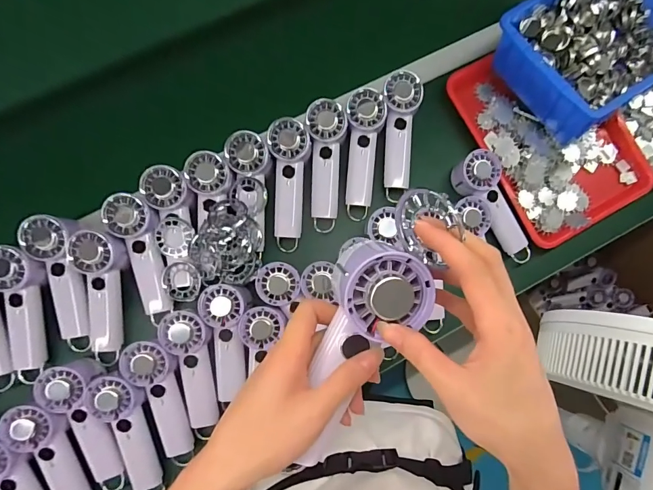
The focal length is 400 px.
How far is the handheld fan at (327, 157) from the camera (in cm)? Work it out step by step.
Endpoints: (326, 98), (326, 233)
Real span ~ 21.5 cm
Span in the image = 233 - 98 = 135 px
Distance = focal length * real span / span in the image = 400 * 21.5 / 135 = 63.7 cm
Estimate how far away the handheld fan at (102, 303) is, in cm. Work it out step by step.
Endpoints: (80, 229), (113, 364)
Real span ~ 20.4 cm
Span in the image = sqrt((113 - 80)**2 + (364 - 229)**2) = 139 px
Distance = focal length * real span / span in the image = 400 * 20.4 / 139 = 58.7 cm
